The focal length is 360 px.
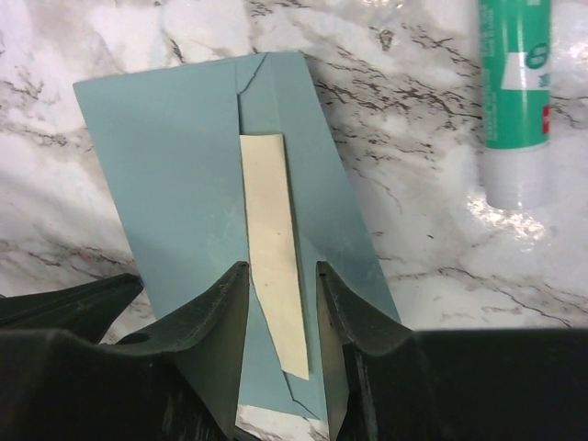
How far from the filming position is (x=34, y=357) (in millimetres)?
33

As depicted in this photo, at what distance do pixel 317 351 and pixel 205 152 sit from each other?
0.13 meters

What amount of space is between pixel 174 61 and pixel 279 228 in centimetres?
9.1

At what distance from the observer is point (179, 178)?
0.19 metres

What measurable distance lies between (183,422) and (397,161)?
0.12 meters

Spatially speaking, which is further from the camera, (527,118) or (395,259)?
(395,259)

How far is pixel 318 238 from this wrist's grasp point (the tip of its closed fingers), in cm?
3.1

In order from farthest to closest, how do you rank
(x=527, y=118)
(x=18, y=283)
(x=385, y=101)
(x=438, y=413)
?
(x=18, y=283) > (x=385, y=101) > (x=527, y=118) > (x=438, y=413)

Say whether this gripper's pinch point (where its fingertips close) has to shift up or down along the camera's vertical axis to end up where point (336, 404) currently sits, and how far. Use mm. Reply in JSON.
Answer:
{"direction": "down", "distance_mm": 20}

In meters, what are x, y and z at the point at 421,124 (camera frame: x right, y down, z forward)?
(0.049, -0.038, 0.141)

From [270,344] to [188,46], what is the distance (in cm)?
16.6

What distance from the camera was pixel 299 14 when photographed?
5.43 inches

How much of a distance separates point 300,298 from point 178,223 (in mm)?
79

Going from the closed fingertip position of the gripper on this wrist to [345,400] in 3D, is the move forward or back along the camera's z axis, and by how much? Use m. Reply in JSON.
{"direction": "back", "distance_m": 0.087}

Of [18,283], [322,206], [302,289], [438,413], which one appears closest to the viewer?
[438,413]

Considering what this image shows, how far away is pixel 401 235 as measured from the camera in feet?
0.54

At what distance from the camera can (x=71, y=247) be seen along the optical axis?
246mm

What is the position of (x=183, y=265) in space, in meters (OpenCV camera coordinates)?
(-0.067, 0.025, 0.213)

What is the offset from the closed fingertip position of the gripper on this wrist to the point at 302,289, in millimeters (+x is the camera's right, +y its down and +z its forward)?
(9, 16, 42)

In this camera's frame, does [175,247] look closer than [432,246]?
No

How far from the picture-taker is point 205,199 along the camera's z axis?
0.19 metres

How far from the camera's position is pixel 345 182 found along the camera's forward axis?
0.16 meters

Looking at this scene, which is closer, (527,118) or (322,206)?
(527,118)

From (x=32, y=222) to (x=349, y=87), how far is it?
0.24 m

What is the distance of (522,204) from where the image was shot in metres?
0.12

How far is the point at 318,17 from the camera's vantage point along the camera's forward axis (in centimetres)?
13.6

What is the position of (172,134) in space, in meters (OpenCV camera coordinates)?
(-0.061, -0.043, 0.177)
